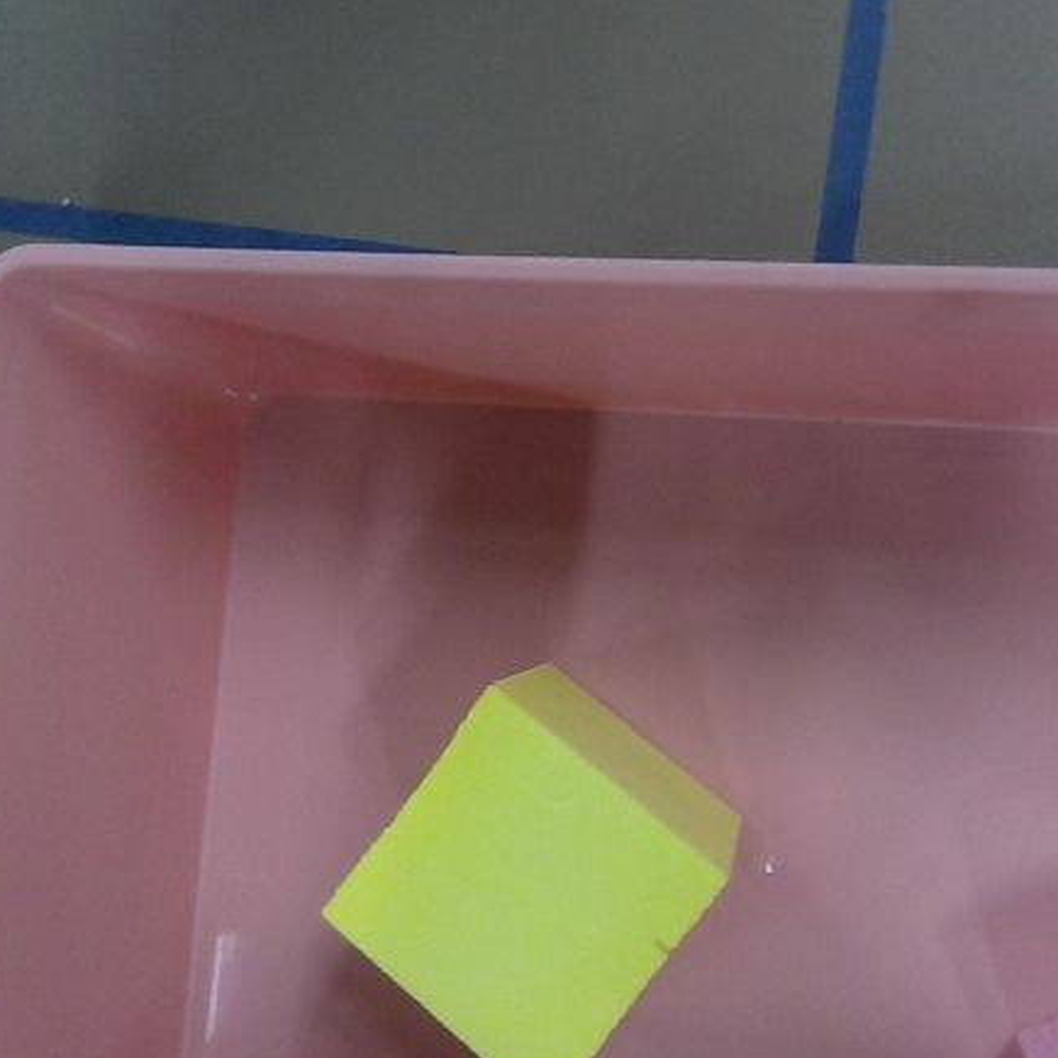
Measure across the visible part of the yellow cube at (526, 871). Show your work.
Actual span ≈ 5.9 cm
Edge pixels: (418, 788), (656, 971)
Span in the image = √((656 - 418)² + (971 - 788)²) = 300 px
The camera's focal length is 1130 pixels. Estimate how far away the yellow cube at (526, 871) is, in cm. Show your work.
Distance from the camera = focal length × actual span / span in the image = 1130 × 5.9 / 300 = 22.2 cm
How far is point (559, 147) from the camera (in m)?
0.300
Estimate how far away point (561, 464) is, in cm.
29.2
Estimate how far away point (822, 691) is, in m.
0.277
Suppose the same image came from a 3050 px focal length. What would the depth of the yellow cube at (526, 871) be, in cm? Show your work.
Distance from the camera = focal length × actual span / span in the image = 3050 × 5.9 / 300 = 60.0 cm
